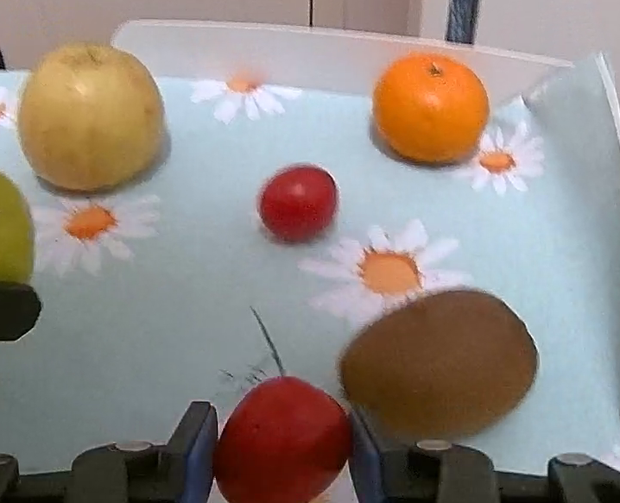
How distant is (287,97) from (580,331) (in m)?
0.204

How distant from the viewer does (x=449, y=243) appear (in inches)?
10.98

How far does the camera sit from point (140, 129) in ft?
0.928

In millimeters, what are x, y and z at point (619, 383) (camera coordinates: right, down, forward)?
(116, 48, 218)

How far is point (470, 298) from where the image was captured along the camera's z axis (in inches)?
8.15

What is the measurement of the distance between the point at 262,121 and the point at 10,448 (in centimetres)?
21.4

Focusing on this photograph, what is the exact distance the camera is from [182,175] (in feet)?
1.013

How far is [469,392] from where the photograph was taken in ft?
0.620

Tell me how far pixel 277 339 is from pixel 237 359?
0.018 m

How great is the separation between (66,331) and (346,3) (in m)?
1.119

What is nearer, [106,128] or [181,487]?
[181,487]

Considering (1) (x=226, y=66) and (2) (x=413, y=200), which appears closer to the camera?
(2) (x=413, y=200)

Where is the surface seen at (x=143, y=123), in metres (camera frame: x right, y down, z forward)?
(-0.075, -0.059, 0.284)

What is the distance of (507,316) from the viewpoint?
0.669 feet

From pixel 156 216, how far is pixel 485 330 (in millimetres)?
159

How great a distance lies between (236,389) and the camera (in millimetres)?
222

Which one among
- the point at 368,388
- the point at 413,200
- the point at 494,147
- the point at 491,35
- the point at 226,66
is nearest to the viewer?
the point at 368,388

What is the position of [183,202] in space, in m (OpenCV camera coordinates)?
(-0.058, -0.023, 0.295)

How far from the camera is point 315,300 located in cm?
25.4

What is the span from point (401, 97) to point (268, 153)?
0.235 ft

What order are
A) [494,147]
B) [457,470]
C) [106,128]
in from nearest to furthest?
[457,470], [106,128], [494,147]

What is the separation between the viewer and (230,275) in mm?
262

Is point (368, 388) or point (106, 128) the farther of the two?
point (106, 128)
